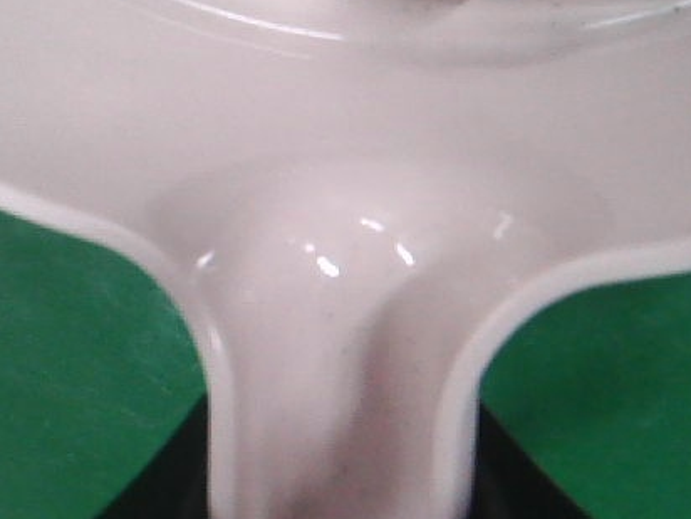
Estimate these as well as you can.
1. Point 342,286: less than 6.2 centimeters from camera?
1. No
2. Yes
1. No
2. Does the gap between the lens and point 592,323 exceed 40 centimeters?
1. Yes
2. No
2. No
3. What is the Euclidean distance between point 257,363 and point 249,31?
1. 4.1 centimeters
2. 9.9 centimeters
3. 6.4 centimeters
3. 6.4 centimeters
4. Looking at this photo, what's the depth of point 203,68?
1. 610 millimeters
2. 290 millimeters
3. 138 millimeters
3. 138 millimeters
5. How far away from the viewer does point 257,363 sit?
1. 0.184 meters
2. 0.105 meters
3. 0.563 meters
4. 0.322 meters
2. 0.105 meters
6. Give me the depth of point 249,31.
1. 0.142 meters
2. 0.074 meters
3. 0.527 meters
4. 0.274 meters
1. 0.142 meters
